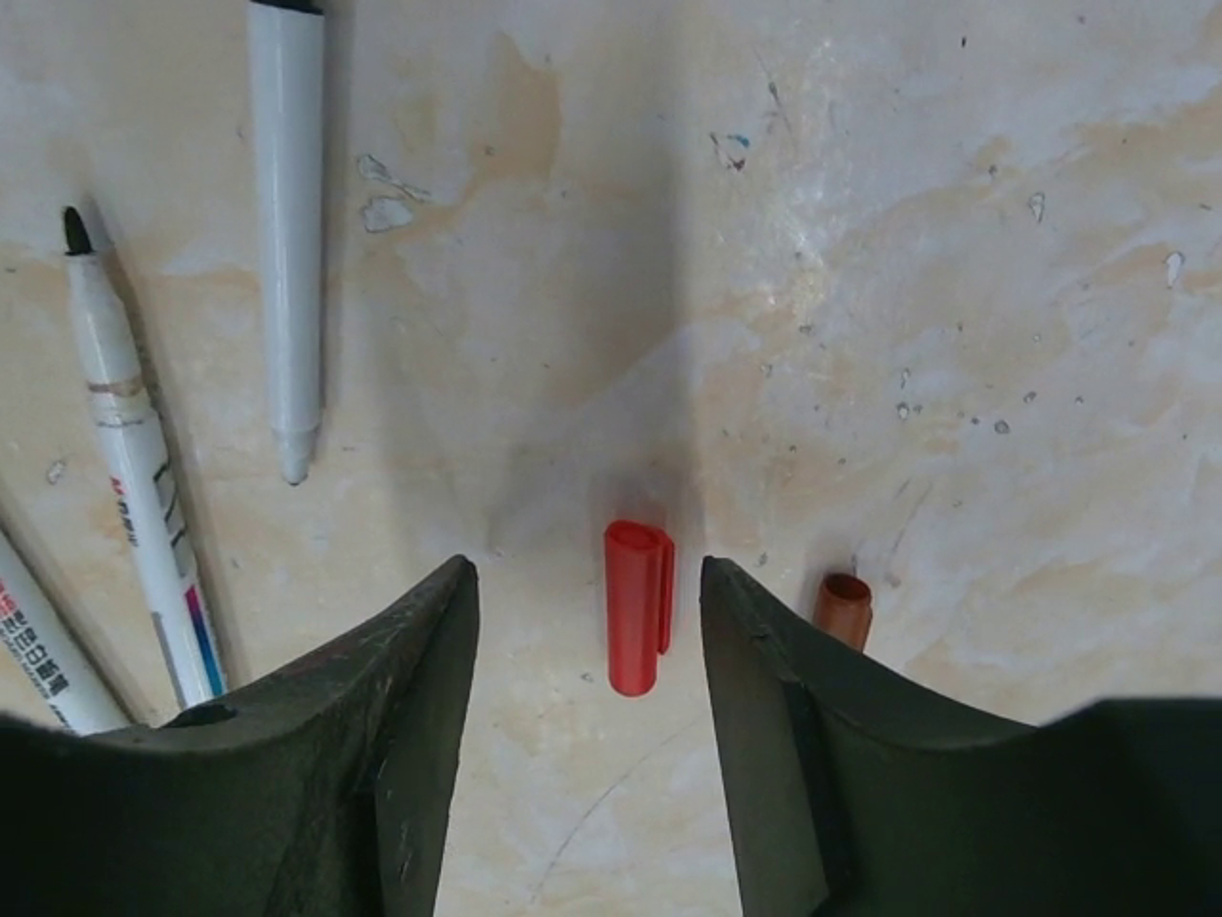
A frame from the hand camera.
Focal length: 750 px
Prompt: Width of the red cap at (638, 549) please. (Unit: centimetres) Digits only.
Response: 1.4

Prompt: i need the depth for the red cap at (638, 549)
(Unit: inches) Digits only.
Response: 5.9

